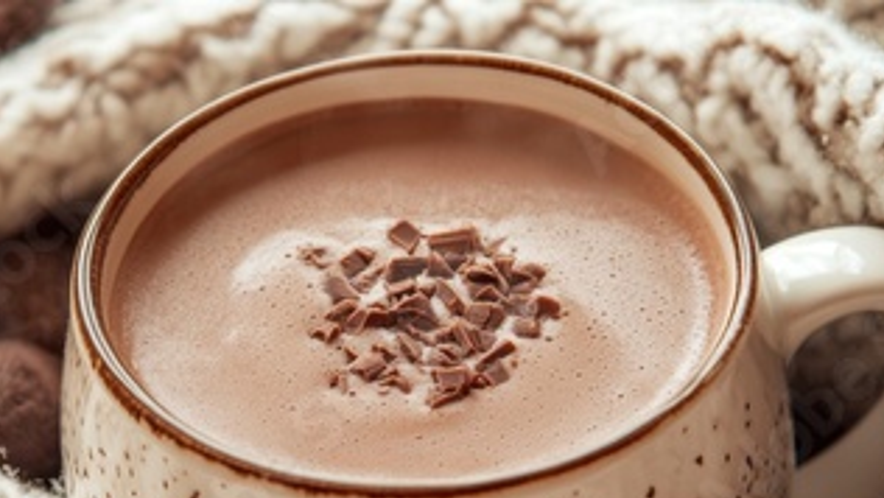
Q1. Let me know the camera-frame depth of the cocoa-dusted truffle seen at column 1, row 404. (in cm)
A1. I'd estimate 39.1 cm.

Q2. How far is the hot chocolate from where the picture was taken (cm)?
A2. Roughly 36.8 cm.

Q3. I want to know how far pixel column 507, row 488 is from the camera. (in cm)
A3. The depth is 31.4 cm.

